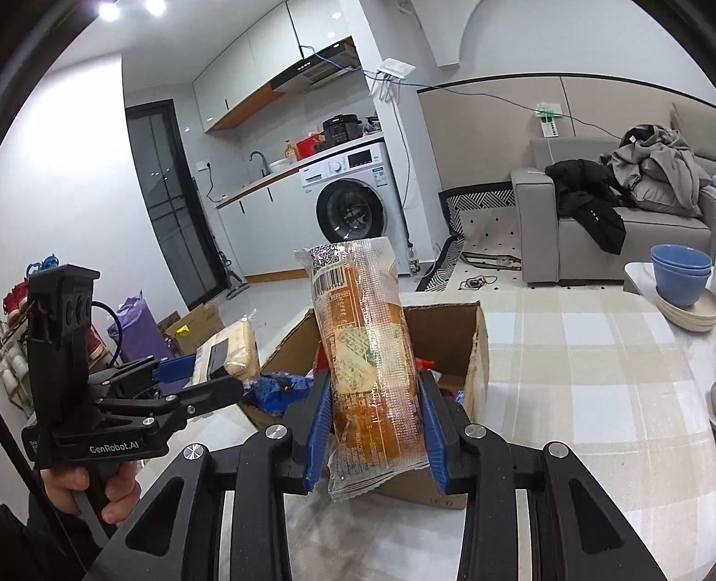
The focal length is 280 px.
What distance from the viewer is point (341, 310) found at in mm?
122

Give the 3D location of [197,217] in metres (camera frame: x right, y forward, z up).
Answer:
(-1.656, 2.499, 0.779)

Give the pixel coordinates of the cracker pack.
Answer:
(239, 349)

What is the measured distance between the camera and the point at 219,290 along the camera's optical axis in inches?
108.27

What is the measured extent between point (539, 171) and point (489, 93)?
2.833ft

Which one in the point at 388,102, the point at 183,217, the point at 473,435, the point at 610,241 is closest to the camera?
the point at 473,435

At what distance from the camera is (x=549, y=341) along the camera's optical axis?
322 mm

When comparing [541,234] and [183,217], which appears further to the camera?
[183,217]

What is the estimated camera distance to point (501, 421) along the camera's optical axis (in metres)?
0.244

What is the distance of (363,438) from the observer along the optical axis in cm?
10.0

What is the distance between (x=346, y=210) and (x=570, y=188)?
57.02 inches

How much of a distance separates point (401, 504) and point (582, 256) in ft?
4.803

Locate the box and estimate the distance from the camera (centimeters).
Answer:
(453, 341), 29.1 centimeters

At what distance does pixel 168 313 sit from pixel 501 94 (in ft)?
9.556

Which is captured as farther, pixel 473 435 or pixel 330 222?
pixel 330 222

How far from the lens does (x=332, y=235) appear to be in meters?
2.009

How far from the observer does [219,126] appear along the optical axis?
240.3 centimetres

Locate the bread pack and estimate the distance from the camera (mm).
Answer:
[368,359], 112 mm

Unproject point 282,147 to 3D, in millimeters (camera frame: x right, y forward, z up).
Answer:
(-774, 2521, 1458)

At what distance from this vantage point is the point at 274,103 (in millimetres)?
2334
